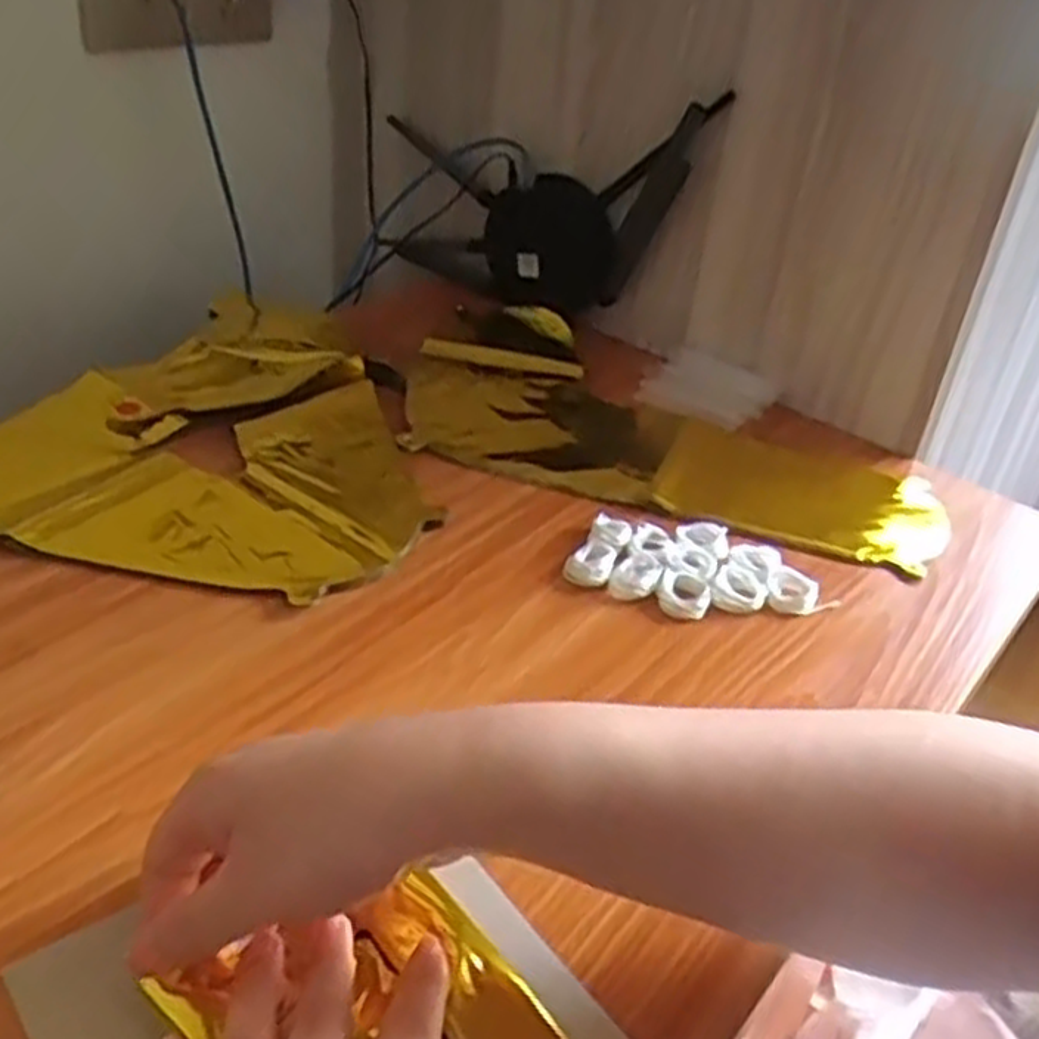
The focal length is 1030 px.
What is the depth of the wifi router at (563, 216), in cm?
83.4
